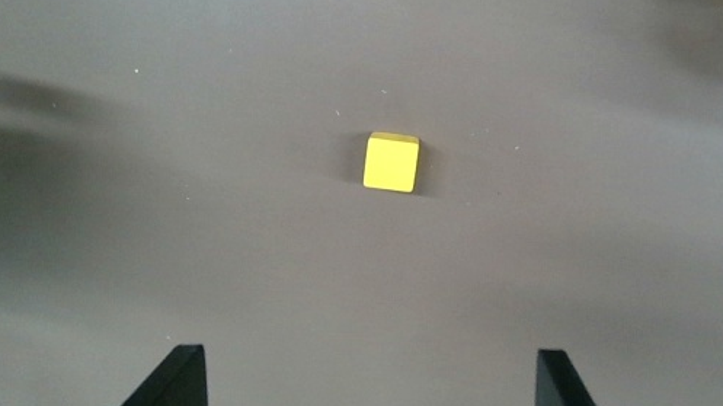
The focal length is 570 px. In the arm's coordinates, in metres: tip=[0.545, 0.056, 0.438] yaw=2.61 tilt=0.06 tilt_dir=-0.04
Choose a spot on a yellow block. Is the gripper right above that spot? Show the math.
Yellow block: pixel (392, 154)
Where the gripper would land: (422, 154)
Gap right in the picture ≈ -0.028 m
Gap up in the picture ≈ 0.006 m
Picture right, in the arm's axes = (cos(yaw), sin(yaw)) = (cos(2.61), sin(2.61)) = (-0.862, 0.507)
Picture up, in the arm's axes = (-sin(yaw), cos(yaw)) = (-0.507, -0.862)
Move = gap right · picture right + gap up · picture up = -0.028 · (-0.862, 0.507) + 0.006 · (-0.507, -0.862) = (0.021, -0.019) m
Goal = tip + move = (0.545, 0.056) + (0.021, -0.019) = (0.566, 0.037) m
Length of the move = √(0.021² + (-0.019)²) = 0.028 m
Lined up (within 0.02 m)? 0.028 ≥ 0.02, so no
